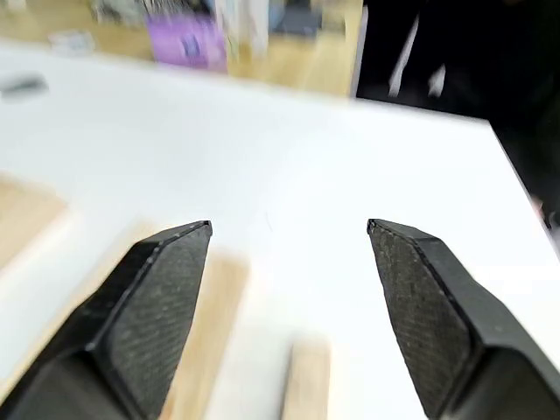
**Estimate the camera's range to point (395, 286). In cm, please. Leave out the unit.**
7.8

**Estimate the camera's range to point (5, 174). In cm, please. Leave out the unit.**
25.9

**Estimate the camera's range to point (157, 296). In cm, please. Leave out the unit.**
6.5

